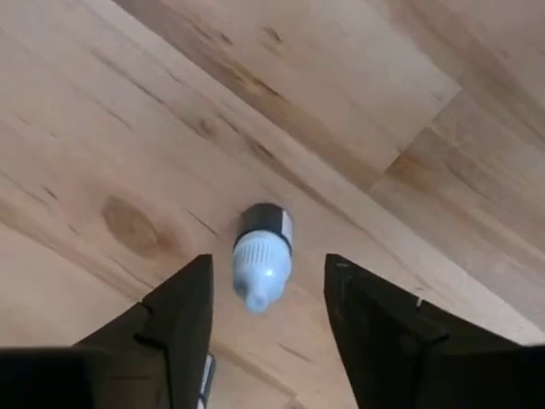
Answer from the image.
the small bottle near x=262, y=245 measured width = 17 mm
